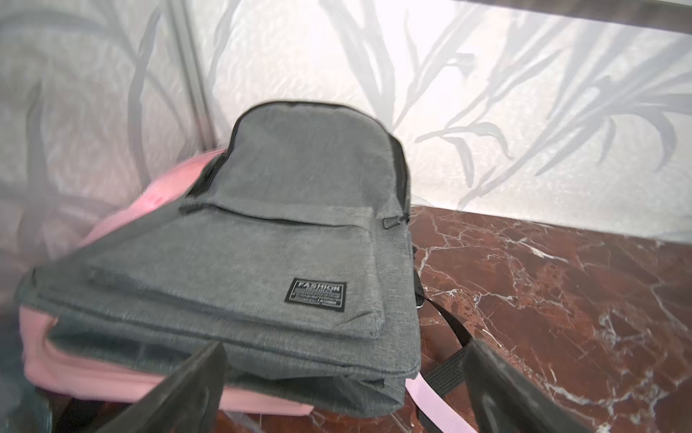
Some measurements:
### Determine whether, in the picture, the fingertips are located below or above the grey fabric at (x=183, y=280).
Below

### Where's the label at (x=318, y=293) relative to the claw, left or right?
Left

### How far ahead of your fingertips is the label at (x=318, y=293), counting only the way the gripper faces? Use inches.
~3.6 in

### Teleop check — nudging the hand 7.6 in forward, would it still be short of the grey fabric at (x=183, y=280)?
No

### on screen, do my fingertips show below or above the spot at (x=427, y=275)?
Below

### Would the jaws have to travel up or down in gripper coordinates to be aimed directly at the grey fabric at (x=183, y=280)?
Down

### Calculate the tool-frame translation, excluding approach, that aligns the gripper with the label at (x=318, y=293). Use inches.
Left by 0.9 in, then down by 2.3 in

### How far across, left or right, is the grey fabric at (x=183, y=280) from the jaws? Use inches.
Left by 4.9 in

